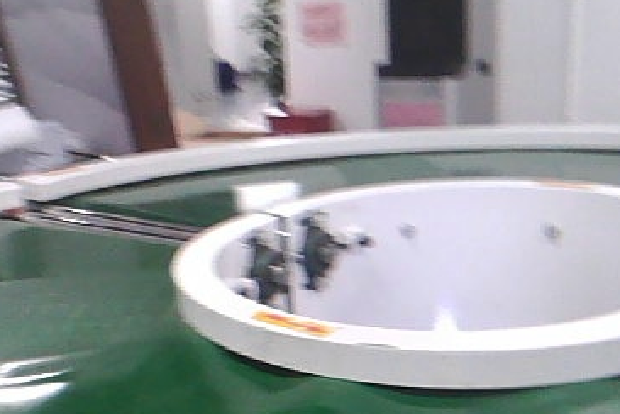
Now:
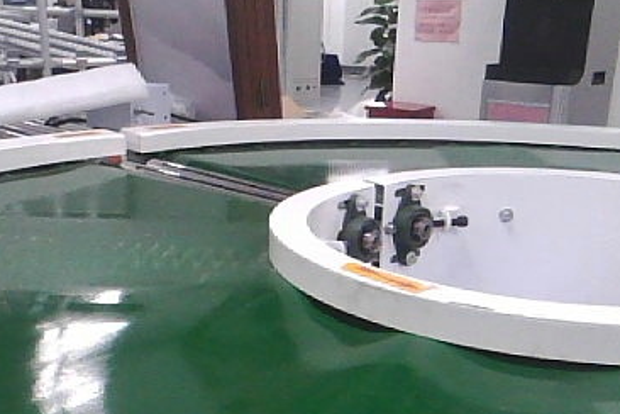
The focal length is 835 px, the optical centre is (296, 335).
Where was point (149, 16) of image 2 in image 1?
[31, 53]
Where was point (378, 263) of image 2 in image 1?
[290, 296]
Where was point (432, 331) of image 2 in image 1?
[345, 373]
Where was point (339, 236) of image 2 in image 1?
[248, 273]
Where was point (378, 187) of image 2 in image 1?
[281, 219]
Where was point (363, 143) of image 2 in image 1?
[262, 166]
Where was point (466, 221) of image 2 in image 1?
[371, 241]
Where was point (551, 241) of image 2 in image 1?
[453, 251]
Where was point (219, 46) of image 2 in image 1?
[108, 78]
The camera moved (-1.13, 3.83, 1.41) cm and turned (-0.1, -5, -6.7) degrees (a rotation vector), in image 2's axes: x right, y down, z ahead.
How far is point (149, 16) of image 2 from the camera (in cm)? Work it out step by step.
Match in image 1: (31, 53)
Lens distortion: small
Without the rotation = (31, 53) rotated by (0.1, 5, 6.7) degrees = (143, 33)
Shift in y = 33 - 16 = 17 px
Pixels from centre = 33 - 335 = -302 px
Depth = (focal length · move down - pixels from centre · move ahead) / shift = (835 · 3.83 - (-302) · 1.41) / 17 = (3198.05 - (-425.82)) / 17 = 3623.87 / 17 = 213.2 cm
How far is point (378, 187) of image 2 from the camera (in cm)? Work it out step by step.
Match in image 1: (281, 219)
Lens distortion: small
Without the rotation = (281, 219) rotated by (0.1, 5, 6.7) degrees = (368, 220)
Shift in y = 220 - 187 = 33 px
Pixels from centre = 220 - 335 = -115 px
Depth = (focal length · move down - pixels from centre · move ahead) / shift = (835 · 3.83 - (-115) · 1.41) / 33 = (3198.05 - (-162.15)) / 33 = 3360.2 / 33 = 101.8 cm
